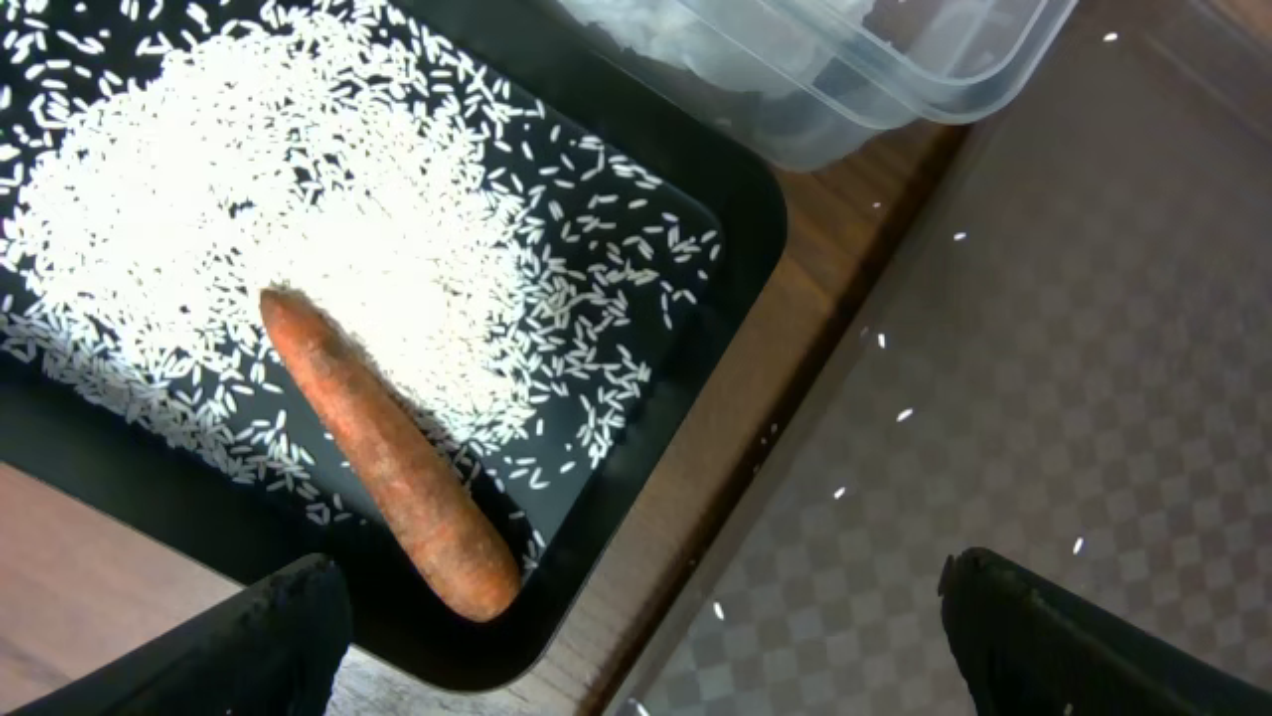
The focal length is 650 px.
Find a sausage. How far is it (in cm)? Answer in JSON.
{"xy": [444, 530], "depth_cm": 20.2}
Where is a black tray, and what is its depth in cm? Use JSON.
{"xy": [68, 440], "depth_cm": 19.8}
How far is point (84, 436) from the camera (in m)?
0.20
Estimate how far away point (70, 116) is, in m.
0.21
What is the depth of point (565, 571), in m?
0.21
